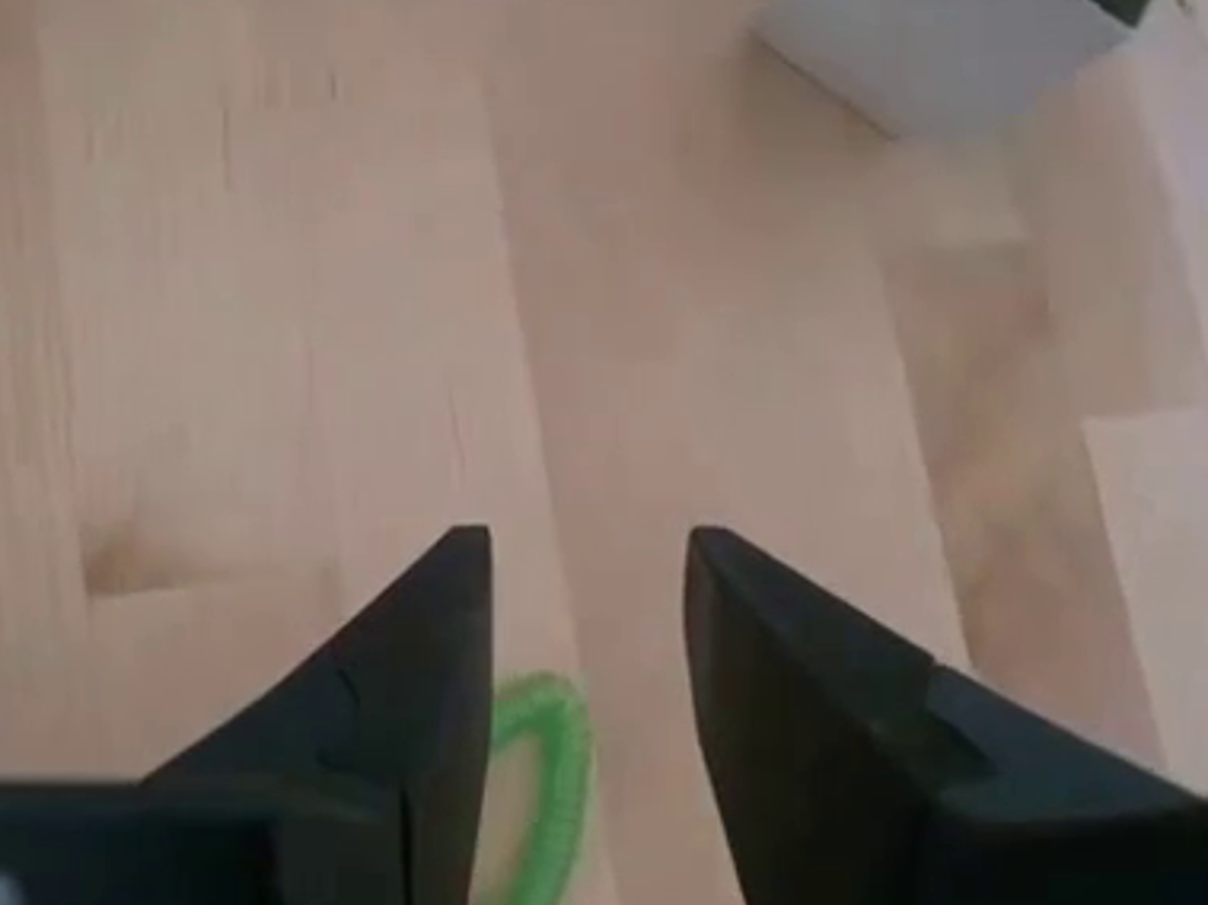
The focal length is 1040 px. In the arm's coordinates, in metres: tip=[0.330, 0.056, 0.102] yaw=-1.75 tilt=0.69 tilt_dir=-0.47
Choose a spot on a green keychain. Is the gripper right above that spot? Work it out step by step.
Green keychain: pixel (521, 779)
Spot straight below the gripper: (420, 669)
Gap right in the image ≈ 0.021 m
Gap up in the image ≈ -0.021 m
Image right, in the arm's axes = (cos(yaw), sin(yaw)) = (cos(-1.75), sin(-1.75)) = (-0.178, -0.984)
Image up, in the arm's axes = (-sin(yaw), cos(yaw)) = (0.984, -0.178)
Move = gap right × image right + gap up × image up = 0.021 × (-0.178, -0.984) + (-0.021) × (0.984, -0.178) = (-0.024, -0.017) m
Target = tip + move = (0.330, 0.056) + (-0.024, -0.017) = (0.306, 0.039) m
Distance to move = √((-0.024)² + (-0.017)²) = 0.029 m
Lined up (within 0.02 m)? 0.029 ≥ 0.02, so no
